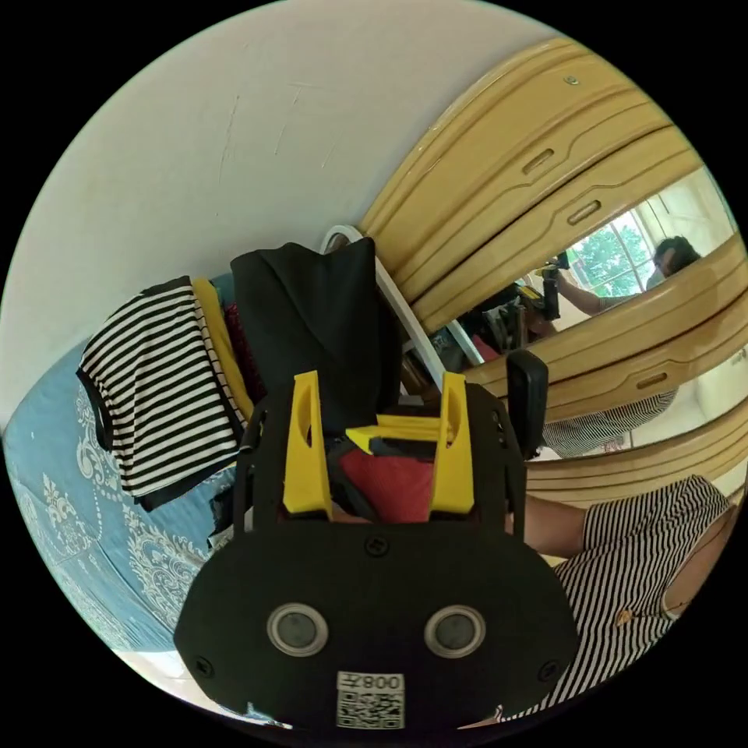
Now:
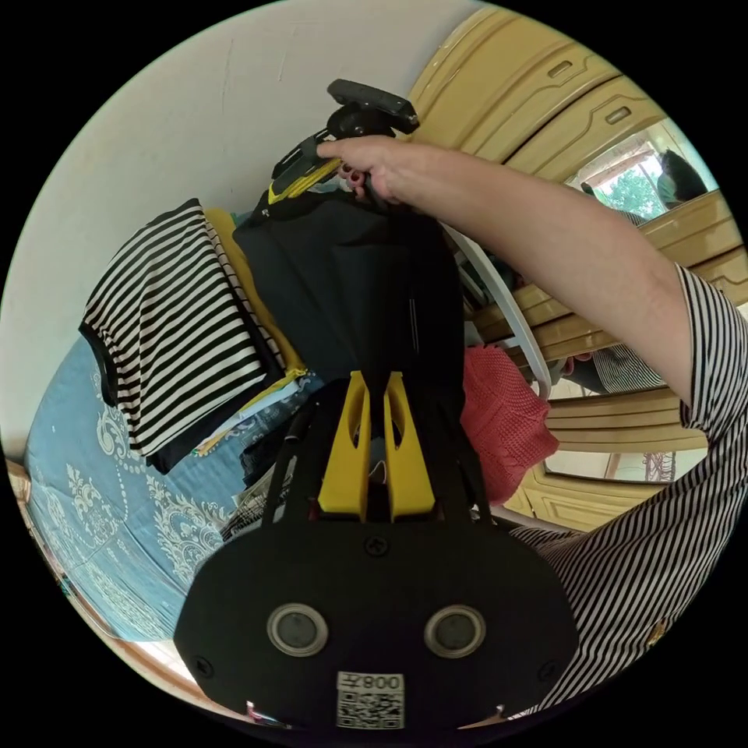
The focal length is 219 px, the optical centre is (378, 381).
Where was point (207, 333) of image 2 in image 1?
[194, 412]
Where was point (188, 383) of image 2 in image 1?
[177, 448]
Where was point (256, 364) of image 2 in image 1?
[233, 442]
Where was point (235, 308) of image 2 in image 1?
[218, 395]
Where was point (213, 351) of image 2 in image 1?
[199, 425]
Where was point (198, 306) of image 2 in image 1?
[186, 385]
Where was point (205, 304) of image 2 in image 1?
[192, 385]
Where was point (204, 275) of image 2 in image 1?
[192, 358]
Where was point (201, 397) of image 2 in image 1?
[188, 461]
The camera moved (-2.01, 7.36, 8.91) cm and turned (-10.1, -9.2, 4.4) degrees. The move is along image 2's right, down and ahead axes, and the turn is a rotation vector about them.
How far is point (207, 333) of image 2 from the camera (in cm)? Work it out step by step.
In image 1: (194, 412)
Lens distortion: too large to triangulate
Depth: about 21.7 cm
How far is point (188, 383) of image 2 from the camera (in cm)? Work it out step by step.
In image 1: (177, 448)
Lens distortion: too large to triangulate
Depth: about 21.3 cm
